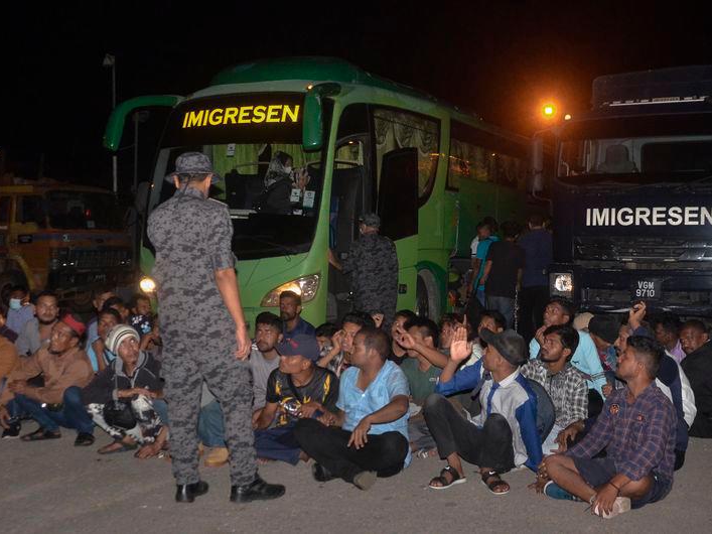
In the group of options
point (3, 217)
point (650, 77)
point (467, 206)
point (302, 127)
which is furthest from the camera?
point (3, 217)

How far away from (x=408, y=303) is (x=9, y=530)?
648cm

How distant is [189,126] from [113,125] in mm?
859

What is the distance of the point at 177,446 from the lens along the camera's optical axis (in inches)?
216

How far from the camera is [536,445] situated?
5.89 metres

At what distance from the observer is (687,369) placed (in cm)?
726

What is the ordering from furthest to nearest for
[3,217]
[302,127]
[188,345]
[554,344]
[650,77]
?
[3,217]
[650,77]
[302,127]
[554,344]
[188,345]

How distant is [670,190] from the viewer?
9.52 meters

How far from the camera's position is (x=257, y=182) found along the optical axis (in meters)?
9.82

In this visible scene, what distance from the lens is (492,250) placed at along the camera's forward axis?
1151 centimetres

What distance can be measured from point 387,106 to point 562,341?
17.3 feet

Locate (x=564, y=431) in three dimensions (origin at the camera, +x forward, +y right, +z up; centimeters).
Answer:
(609, 146, -116)

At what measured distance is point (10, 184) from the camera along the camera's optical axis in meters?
16.2

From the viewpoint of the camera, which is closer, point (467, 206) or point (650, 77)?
point (650, 77)

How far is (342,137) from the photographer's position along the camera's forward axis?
386 inches

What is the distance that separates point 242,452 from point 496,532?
1.63 metres

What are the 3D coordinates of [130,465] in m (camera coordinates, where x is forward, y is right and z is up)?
(6.46, -1.69, -1.49)

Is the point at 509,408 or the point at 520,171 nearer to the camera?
the point at 509,408

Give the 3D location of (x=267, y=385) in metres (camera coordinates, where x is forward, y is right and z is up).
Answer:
(6.73, -0.69, -0.92)

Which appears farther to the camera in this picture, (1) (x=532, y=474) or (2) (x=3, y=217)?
(2) (x=3, y=217)

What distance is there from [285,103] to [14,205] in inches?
340

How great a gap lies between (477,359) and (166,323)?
263 cm

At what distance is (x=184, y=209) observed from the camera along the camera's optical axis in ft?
17.6
